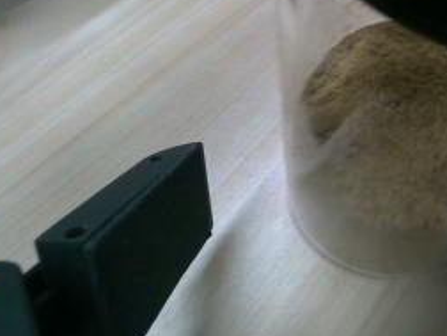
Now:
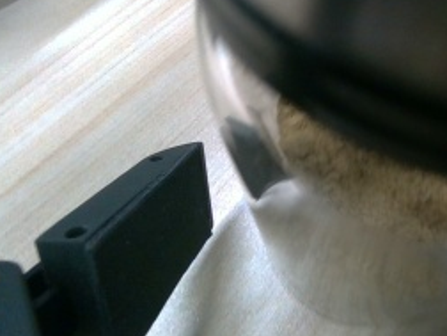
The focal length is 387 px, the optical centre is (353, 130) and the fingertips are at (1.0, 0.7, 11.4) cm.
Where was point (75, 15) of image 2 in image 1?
[108, 2]
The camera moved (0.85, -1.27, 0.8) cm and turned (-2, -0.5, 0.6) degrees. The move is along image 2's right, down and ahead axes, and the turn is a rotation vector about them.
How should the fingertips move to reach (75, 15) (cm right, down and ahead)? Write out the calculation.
Match in image 1: (108, 2)
Lens distortion: small
With the camera's turn undone = (108, 2) rotated by (2, 0.5, -0.6) degrees = (108, -10)
Parallax in x = 108 - 75 = 33 px
Pixels from centre = 108 - 353 = -245 px
Depth = (focal length * move right - pixels from centre * move ahead) / parallax = (387 * 0.85 - (-245) * 0.8) / 33 = (328.95 - (-196)) / 33 = 524.95 / 33 = 15.9 cm
Right of the camera ≈ -11.6 cm
Down from the camera ≈ -4.8 cm
Offset = (right, down, depth) - fingertips = (-11.6, -4.8, 15.9) - (1.0, 0.7, 11.4) = (-12.6, -5.5, 4.5) cm
Would the fingertips close on that exact spot? no
